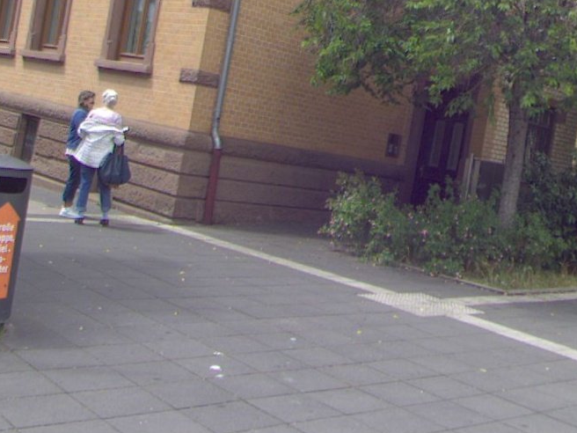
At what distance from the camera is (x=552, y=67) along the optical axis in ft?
28.0

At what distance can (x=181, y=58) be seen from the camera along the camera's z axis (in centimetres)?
1295

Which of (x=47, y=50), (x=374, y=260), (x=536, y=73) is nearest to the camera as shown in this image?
(x=536, y=73)

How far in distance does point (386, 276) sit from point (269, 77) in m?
4.65

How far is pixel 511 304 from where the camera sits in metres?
8.81

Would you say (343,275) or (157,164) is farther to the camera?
(157,164)

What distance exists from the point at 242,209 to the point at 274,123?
1.40 m

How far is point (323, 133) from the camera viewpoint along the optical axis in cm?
1433

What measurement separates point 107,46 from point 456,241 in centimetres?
701

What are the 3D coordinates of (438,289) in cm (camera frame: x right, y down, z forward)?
(162, 75, 931)

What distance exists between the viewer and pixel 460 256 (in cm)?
1069

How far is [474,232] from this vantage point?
1063cm

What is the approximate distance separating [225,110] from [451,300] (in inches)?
217

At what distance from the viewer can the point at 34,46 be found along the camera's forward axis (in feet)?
54.1

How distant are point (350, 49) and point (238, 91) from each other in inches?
124

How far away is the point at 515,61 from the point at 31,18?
1050 cm

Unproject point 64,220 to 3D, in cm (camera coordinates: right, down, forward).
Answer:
(-284, 2, 1178)

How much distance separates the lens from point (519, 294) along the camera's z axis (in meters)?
9.50

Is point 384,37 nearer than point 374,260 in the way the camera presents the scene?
Yes

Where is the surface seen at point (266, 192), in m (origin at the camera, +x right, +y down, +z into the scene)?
(-0.31, -0.37, 13.60)

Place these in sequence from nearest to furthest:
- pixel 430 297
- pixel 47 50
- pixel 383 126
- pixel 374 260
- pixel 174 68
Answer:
pixel 430 297 → pixel 374 260 → pixel 174 68 → pixel 383 126 → pixel 47 50

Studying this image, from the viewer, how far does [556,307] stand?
9.00 meters

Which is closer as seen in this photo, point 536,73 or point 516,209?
point 536,73
